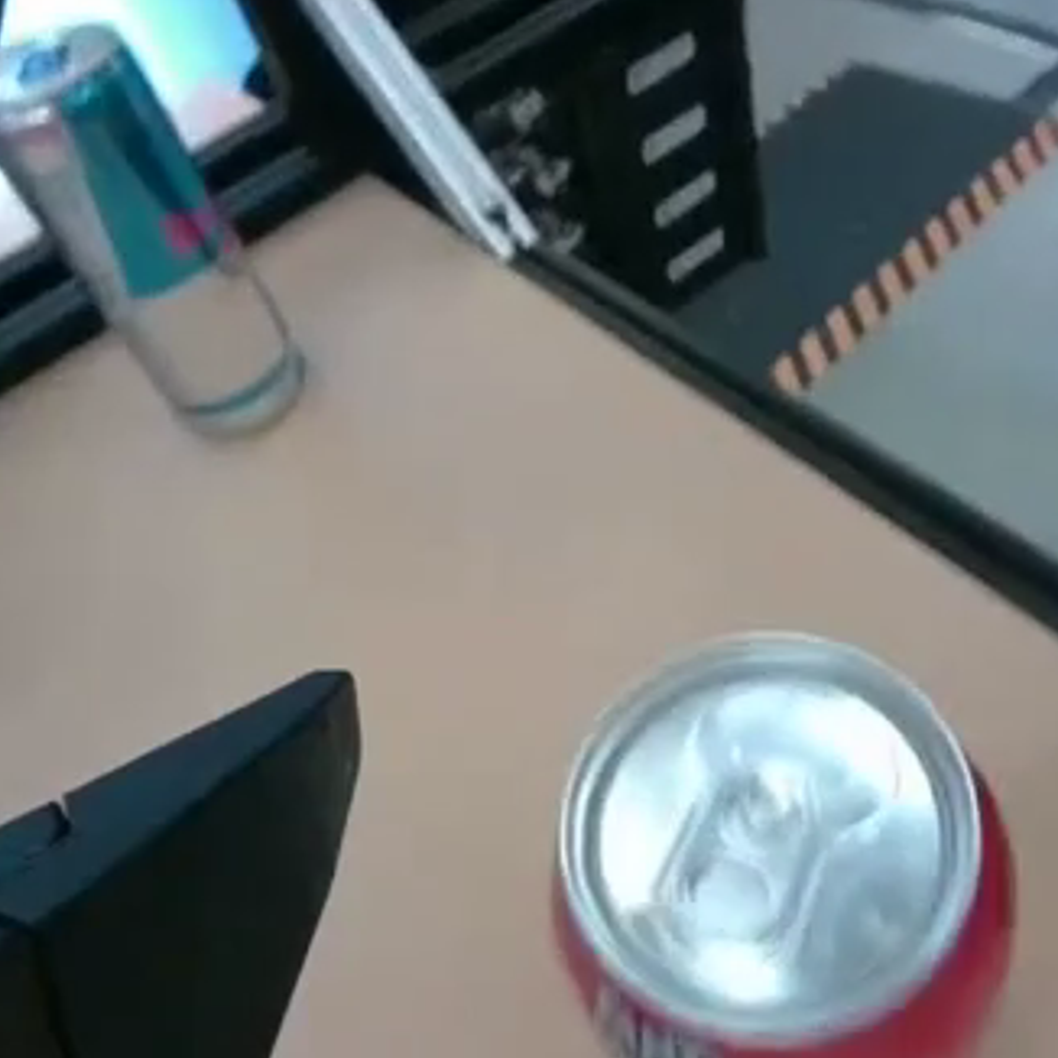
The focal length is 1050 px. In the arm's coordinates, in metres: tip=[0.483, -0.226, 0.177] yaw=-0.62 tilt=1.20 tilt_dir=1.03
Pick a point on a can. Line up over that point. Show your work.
Can: pixel (783, 861)
Going straight down, the gripper lands at: (764, 870)
Error right in the picture ≈ 0.003 m
Error up in the picture ≈ 0.001 m
Picture right, in the arm's axes = (cos(yaw), sin(yaw)) = (cos(-0.62), sin(-0.62)) = (0.814, -0.581)
Picture up, in the arm's axes = (-sin(yaw), cos(yaw)) = (0.581, 0.814)
Move = error right × picture right + error up × picture up = 0.003 × (0.814, -0.581) + 0.001 × (0.581, 0.814) = (0.003, -0.001) m
Target = tip + move = (0.483, -0.226) + (0.003, -0.001) = (0.486, -0.227) m
Distance to move = √(0.003² + (-0.001)²) = 0.003 m
Lined up to begin with (within 0.02 m)? 0.003 < 0.02, so yes
